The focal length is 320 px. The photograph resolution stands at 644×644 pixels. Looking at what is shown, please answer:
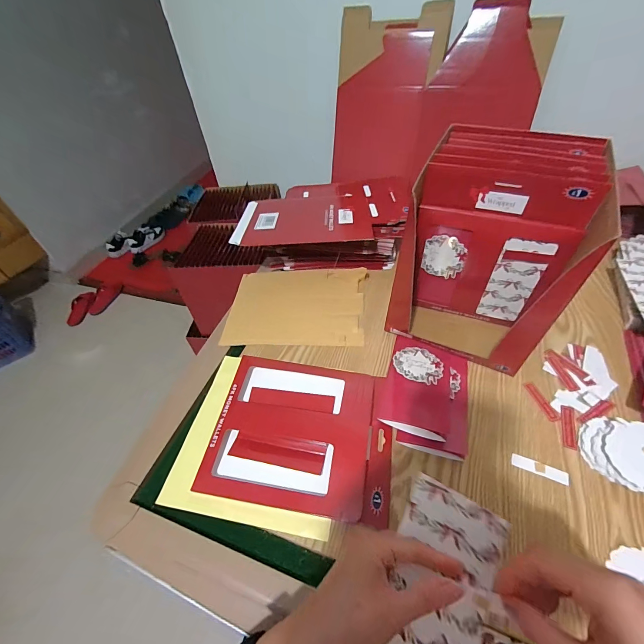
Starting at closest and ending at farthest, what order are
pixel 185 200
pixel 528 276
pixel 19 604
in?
pixel 528 276 → pixel 19 604 → pixel 185 200

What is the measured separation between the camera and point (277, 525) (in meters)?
0.356

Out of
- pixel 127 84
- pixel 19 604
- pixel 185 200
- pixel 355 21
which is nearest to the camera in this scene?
pixel 355 21

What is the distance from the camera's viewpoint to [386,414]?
1.404 feet

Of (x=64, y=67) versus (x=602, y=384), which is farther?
(x=64, y=67)

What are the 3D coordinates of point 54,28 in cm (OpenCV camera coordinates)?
(-86.9, -95.4, 105.0)

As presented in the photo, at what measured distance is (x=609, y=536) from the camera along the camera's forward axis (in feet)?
1.087

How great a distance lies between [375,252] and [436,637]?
0.509 meters

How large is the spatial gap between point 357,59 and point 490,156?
413 mm

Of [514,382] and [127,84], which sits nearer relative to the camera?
[514,382]

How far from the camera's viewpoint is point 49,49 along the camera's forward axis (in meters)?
1.044

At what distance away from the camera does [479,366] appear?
1.555ft

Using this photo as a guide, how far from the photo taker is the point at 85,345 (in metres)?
1.218

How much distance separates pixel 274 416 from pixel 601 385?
0.442 m

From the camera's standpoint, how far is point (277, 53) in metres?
0.988

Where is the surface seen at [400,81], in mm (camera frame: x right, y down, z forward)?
(158, -489, 655)

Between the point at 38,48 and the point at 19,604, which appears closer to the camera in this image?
the point at 19,604

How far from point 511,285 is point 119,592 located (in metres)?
1.152

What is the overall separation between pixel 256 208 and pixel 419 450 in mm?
518

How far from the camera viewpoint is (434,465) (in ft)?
1.275

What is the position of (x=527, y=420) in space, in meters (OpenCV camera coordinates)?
(0.266, 0.128, 0.417)

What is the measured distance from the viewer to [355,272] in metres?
0.613

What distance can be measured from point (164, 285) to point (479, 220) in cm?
147.0
